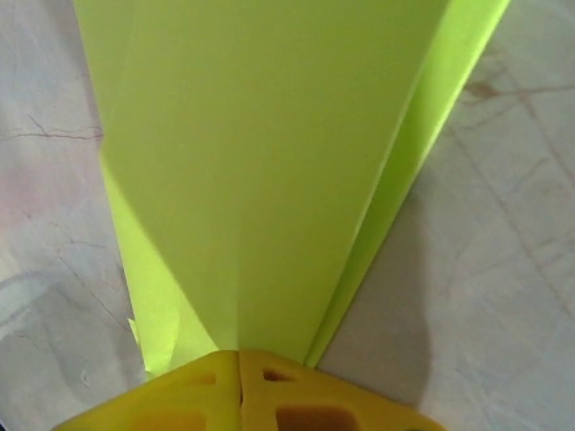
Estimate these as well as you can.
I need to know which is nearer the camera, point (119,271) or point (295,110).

point (295,110)

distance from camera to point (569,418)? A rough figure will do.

about 6 cm

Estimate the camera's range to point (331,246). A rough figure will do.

about 7 cm

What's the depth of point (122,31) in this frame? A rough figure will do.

about 8 cm

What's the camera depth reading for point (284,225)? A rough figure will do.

about 7 cm

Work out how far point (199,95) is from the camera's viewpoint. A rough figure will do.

about 7 cm

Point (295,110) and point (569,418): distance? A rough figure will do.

about 4 cm

